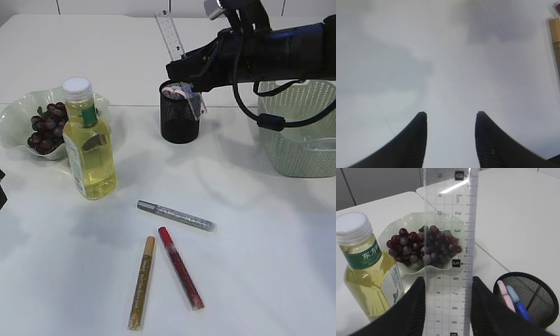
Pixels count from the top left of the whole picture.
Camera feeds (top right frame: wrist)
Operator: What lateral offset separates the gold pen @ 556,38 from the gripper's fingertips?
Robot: 15.0 cm to the right.
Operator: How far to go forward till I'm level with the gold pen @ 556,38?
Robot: 14.9 cm.
